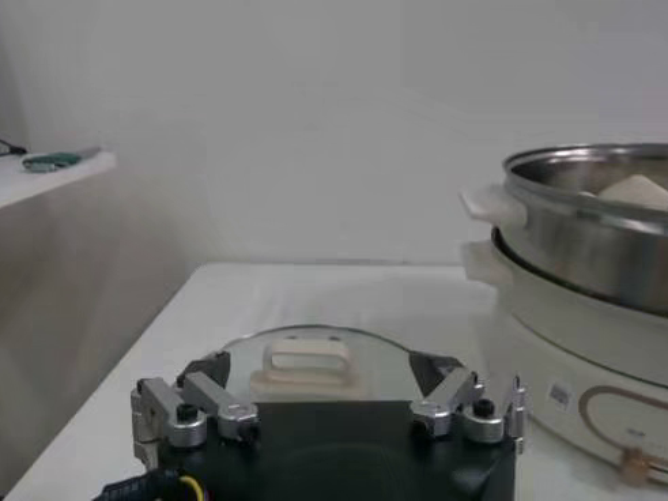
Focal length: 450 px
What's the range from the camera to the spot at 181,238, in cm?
79.1 centimetres

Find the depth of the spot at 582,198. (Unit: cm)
33.2 centimetres

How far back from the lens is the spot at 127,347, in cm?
88.5 centimetres

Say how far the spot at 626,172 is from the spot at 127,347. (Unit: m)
0.881 metres

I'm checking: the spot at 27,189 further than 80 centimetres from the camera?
no

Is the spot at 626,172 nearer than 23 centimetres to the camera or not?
no

